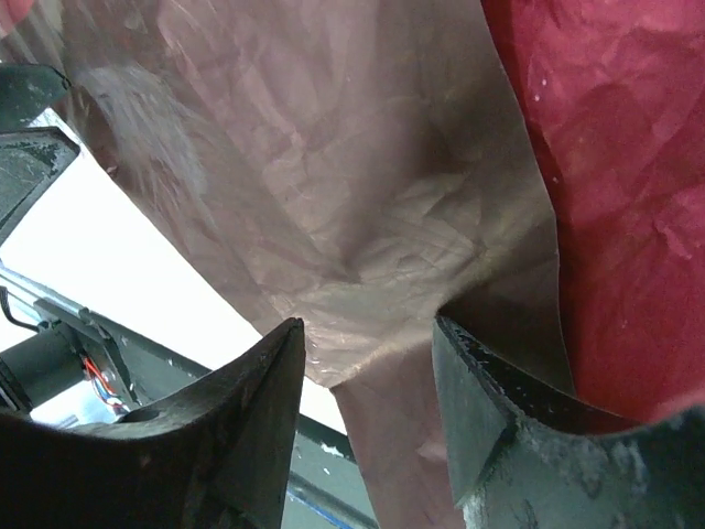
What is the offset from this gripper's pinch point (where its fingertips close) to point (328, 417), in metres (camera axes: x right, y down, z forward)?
(-0.016, 0.053, 0.077)

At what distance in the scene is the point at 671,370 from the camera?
101 millimetres

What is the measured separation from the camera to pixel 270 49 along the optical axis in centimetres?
13.3

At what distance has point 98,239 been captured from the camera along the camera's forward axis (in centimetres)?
32.5

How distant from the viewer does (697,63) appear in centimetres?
7.7

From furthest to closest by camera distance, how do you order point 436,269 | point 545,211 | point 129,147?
point 129,147 > point 436,269 > point 545,211

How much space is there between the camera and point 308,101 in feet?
0.43

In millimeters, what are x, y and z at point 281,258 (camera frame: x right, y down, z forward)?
(-25, -2, 169)

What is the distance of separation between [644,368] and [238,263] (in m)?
0.14

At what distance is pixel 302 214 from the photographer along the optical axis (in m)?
0.15

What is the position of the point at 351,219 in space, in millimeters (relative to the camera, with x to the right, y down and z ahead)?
(0, -13, 137)

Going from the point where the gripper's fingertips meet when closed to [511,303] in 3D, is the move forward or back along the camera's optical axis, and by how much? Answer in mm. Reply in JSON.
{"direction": "back", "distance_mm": 31}

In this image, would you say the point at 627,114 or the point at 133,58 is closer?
the point at 627,114

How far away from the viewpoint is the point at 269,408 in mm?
98

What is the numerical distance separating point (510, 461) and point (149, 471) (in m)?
0.05

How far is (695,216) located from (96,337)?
44.8cm

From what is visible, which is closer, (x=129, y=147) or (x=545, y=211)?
(x=545, y=211)

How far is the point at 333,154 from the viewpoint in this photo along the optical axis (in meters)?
0.13

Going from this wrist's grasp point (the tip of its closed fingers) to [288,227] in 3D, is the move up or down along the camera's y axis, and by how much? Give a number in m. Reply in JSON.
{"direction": "up", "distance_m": 0.032}

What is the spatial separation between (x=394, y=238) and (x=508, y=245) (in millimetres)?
32

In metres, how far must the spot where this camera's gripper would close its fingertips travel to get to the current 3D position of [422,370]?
0.02

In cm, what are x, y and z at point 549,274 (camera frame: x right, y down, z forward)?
(4.6, 0.2, 10.8)

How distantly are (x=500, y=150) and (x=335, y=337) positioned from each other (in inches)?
3.66

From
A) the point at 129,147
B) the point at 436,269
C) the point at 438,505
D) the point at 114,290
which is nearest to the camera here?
the point at 436,269

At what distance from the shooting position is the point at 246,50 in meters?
0.14

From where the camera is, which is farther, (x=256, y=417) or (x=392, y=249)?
(x=392, y=249)

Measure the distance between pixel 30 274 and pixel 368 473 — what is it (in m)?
0.50
